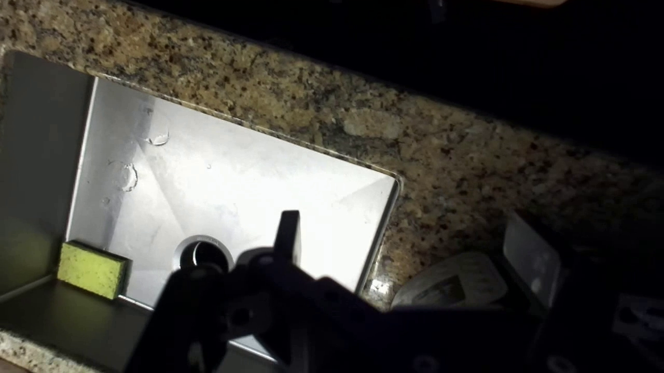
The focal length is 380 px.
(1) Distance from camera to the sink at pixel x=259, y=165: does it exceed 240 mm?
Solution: yes
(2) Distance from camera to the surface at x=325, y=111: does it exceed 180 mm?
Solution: yes
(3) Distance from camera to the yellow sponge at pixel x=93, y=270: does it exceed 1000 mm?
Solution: no
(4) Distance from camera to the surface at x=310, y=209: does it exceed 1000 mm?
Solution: no
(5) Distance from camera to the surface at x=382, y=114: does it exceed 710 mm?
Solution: no
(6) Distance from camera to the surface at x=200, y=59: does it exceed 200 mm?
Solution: yes
